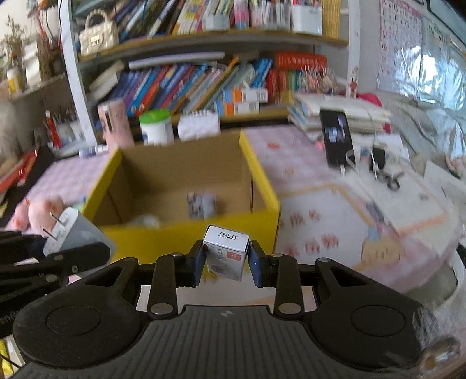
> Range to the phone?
The distance from the camera to the phone is 19.1 inches.
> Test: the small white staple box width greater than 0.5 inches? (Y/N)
Y
